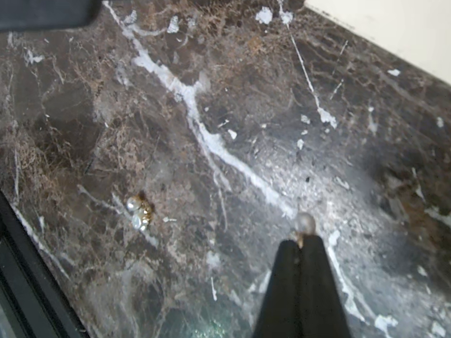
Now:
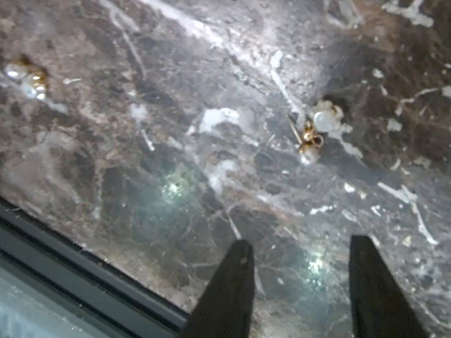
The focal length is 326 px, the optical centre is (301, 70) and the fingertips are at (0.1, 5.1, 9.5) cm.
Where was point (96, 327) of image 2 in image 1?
out of view
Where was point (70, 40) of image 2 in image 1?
[178, 187]
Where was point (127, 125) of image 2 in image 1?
[200, 270]
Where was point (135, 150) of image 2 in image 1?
[200, 296]
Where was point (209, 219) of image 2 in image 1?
out of view
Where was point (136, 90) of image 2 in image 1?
[216, 239]
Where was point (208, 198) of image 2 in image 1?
out of view
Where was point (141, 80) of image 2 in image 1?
[222, 231]
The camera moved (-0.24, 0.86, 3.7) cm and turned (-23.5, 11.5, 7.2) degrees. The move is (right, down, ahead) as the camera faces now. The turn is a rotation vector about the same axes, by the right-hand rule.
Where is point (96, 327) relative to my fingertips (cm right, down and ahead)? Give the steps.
Same point in image 1: out of view, so can't triangulate
Estimated depth ≈ 20.5 cm
Right of the camera ≈ -12.9 cm
Down from the camera ≈ 15.1 cm
Offset = (right, down, depth) - fingertips = (-12.9, 15.1, 20.5) - (0.1, 5.1, 9.5) = (-13.0, 10.0, 11.0) cm
Would closing now pinch that exact spot? no
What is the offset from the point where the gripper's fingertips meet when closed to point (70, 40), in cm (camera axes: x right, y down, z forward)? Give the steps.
Same point in image 1: (178, 187)
Lens distortion: small
Corrected for the turn = (178, 187) rotated by (23.5, -11.5, -7.2) degrees = (116, 72)
Parallax in x = 116 - 70 = 46 px
Pixels from centre = 116 - 301 = -185 px
Depth = (focal length * move right - pixels from centre * move ahead) / parallax = (326 * (-0.24) - (-185) * 3.7) / 46 = (-78.24 - (-684.5)) / 46 = 606.26 / 46 = 13.2 cm
Right of the camera = (x - centre x) * depth / focal length = (70 - 301) * 13.2 / 326 = -9.4 cm
Down from the camera = (y - centre y) * depth / focal length = (40 - 70) * 13.2 / 326 = -1.2 cm
Offset = (right, down, depth) - fingertips = (-9.4, -1.2, 13.2) - (0.1, 5.1, 9.5) = (-9.5, -6.3, 3.7) cm
Would closing now pinch that exact spot? no
